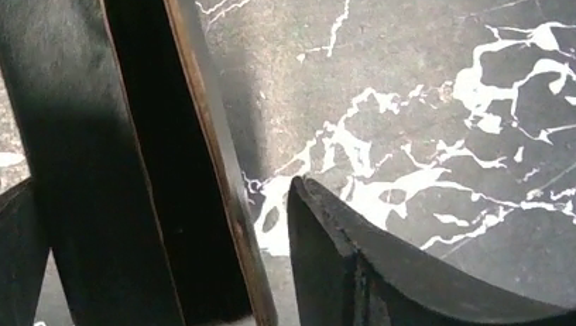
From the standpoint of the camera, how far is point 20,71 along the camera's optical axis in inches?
4.52

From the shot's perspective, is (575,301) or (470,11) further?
(575,301)

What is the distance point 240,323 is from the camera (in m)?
0.13

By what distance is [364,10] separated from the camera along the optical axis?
0.673ft

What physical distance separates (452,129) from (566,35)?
5.0 cm

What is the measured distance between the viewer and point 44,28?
113mm

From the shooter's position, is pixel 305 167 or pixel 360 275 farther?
pixel 305 167

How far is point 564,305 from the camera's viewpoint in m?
0.24

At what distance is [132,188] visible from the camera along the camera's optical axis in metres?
0.12

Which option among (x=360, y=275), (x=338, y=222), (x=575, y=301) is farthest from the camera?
(x=575, y=301)

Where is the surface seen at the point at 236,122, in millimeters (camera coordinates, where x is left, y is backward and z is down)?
(18, -204, -14)

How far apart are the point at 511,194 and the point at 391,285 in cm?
15.8

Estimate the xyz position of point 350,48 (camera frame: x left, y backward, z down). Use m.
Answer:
(-0.020, -0.207, -0.038)

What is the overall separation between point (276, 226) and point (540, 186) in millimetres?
94

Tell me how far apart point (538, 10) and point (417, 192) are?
0.241ft

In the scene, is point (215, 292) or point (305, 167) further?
point (305, 167)

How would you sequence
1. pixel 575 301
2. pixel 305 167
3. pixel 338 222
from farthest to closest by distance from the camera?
pixel 575 301
pixel 305 167
pixel 338 222

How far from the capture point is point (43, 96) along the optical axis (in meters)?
0.12

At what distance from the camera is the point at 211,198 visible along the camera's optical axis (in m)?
0.12

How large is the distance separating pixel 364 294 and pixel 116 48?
0.217ft

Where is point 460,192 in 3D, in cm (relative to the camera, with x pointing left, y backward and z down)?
(-5.9, -22.4, 1.0)

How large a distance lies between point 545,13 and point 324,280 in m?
0.15

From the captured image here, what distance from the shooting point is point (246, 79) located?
0.20 meters
